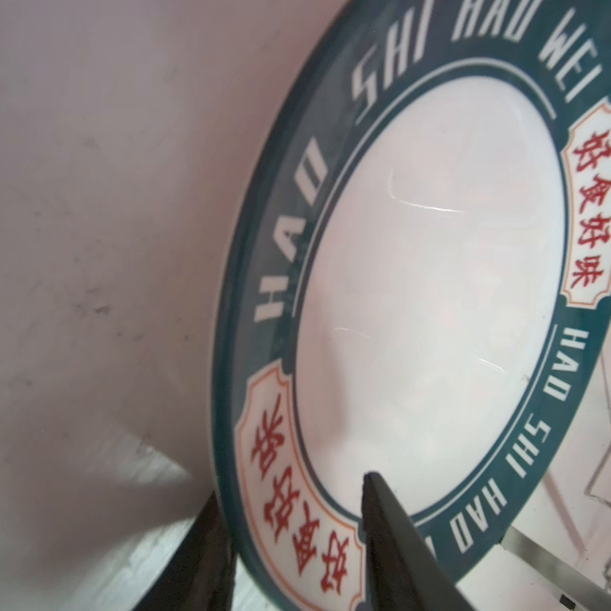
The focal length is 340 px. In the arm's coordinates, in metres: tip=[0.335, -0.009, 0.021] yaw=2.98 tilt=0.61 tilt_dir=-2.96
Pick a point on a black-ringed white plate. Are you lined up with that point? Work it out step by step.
Black-ringed white plate: at (425, 266)
Spot straight below the gripper: (298, 498)
Error right in the picture: about 0.053 m
Error up in the picture: about 0.054 m
Picture right, in the arm's axes = (cos(yaw), sin(yaw)) = (cos(2.98), sin(2.98)) = (-0.987, 0.161)
Picture up, in the arm's axes = (-sin(yaw), cos(yaw)) = (-0.161, -0.987)
Move = error right * picture right + error up * picture up = 0.053 * (-0.987, 0.161) + 0.054 * (-0.161, -0.987) = (-0.061, -0.045) m
Goal = tip + move = (0.335, -0.009) + (-0.061, -0.045) = (0.274, -0.054) m
Distance to move = sqrt((-0.061)^2 + (-0.045)^2) = 0.076 m
Lined up (within 0.02 m)? 0.076 >= 0.02, so no
